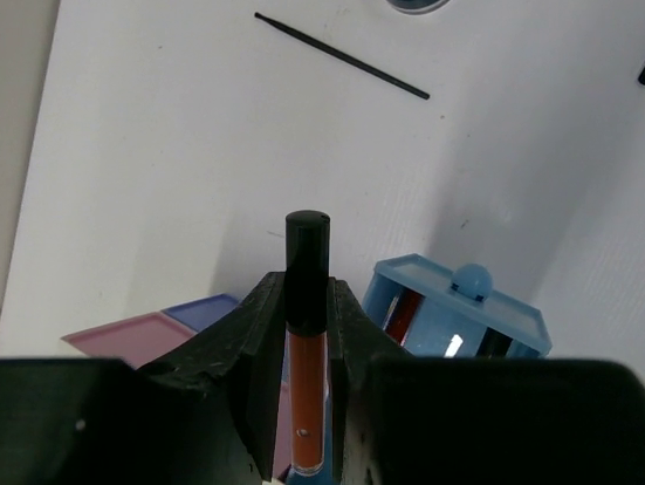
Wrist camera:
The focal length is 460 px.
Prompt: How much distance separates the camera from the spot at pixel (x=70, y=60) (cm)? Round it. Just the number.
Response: 47

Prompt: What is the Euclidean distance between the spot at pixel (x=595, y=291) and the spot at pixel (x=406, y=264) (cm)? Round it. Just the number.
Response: 16

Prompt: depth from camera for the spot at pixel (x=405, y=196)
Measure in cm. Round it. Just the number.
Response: 34

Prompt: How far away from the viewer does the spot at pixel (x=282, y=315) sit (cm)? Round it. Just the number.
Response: 13

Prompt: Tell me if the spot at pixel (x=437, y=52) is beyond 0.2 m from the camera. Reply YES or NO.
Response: YES.

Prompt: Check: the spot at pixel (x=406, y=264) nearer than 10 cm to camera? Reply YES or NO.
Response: NO.

